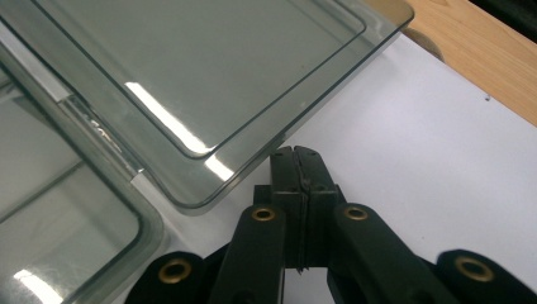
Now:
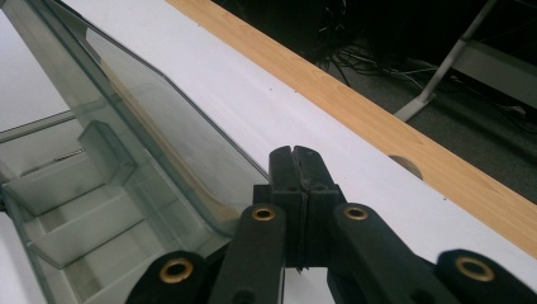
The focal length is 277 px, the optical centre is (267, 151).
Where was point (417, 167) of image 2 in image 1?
[436, 46]
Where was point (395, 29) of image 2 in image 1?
out of view
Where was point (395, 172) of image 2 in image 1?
[401, 53]
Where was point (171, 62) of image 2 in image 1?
out of view
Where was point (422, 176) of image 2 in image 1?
[444, 60]
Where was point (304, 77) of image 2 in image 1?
out of view
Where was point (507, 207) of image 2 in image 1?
out of view
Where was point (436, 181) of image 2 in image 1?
[467, 69]
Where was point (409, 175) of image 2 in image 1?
[426, 57]
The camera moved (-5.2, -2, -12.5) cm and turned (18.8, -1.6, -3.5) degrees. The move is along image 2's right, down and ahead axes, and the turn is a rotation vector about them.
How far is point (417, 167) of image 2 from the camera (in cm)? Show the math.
Same point in image 1: (436, 46)
Lens distortion: small
With the camera's turn undone = (436, 46) rotated by (-18.8, 1.6, 3.5) degrees = (439, 151)
Shift in x = 439 - 417 = 22 px
Pixels from centre = 439 - 267 = 172 px
Depth = (focal length · move right - pixels from centre · move ahead) / shift = (277 · (-5.2) - 172 · (-12.5)) / 22 = (-1440.4 - (-2150)) / 22 = 709.6 / 22 = 32.3 cm
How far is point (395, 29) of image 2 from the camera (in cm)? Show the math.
Same point in image 1: out of view, so can't triangulate
Depth by eye ≈ 139.6 cm
